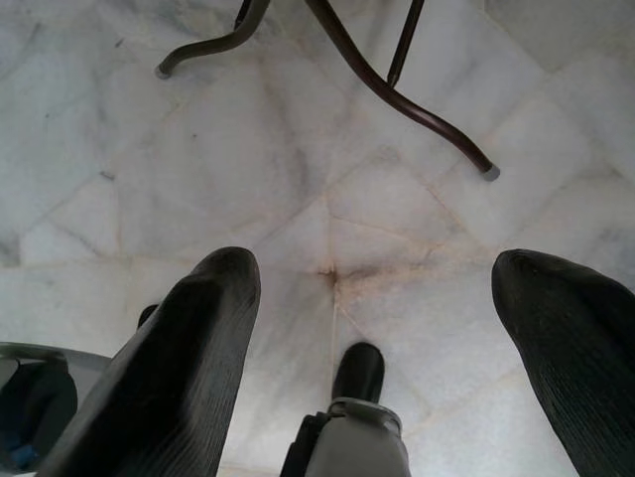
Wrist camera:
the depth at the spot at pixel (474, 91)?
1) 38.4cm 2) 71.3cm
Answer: 2)
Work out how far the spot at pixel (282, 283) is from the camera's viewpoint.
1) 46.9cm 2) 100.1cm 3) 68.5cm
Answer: 3)
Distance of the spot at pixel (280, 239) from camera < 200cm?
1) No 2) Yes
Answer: 2)
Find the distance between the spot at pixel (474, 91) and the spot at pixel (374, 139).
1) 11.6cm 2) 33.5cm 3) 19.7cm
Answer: 3)
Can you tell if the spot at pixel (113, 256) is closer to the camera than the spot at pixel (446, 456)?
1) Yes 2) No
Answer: 2)
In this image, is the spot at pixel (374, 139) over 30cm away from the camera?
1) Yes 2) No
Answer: 1)
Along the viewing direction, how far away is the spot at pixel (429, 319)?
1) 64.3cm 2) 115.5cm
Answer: 1)
